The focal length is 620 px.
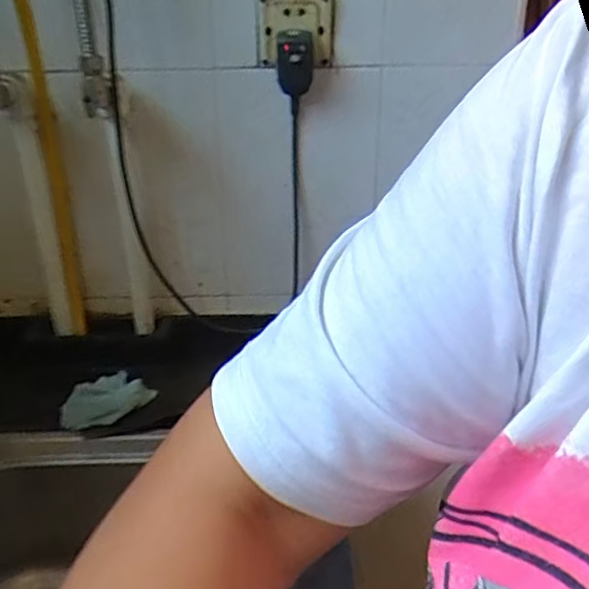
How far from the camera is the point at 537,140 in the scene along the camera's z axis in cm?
20.5

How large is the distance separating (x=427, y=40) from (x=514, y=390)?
0.595 meters

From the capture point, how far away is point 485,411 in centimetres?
23.4

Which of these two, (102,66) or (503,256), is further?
(102,66)

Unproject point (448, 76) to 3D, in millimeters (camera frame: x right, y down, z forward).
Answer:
(183, -260, 738)

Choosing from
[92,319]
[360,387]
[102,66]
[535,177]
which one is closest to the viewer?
[535,177]

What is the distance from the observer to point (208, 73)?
73.9 centimetres

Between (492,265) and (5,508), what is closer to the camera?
(492,265)

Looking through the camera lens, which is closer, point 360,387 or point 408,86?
point 360,387

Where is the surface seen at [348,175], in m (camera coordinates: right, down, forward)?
(0.068, -0.150, 0.781)

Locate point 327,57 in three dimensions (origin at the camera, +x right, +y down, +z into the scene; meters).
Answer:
(0.039, -0.274, 0.716)

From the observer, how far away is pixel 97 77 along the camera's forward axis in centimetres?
64.3

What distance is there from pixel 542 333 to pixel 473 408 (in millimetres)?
41

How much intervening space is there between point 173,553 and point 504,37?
680 mm

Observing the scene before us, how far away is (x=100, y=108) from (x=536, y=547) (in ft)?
1.982

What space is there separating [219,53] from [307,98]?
0.379ft

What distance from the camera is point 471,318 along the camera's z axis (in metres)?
0.216

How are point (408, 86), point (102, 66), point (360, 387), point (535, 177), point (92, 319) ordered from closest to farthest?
point (535, 177), point (360, 387), point (102, 66), point (408, 86), point (92, 319)

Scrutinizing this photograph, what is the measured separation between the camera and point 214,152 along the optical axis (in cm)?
77.8

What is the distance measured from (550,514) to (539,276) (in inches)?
3.03

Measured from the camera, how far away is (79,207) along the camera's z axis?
0.786m

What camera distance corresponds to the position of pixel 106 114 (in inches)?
26.78

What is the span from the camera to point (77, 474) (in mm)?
709
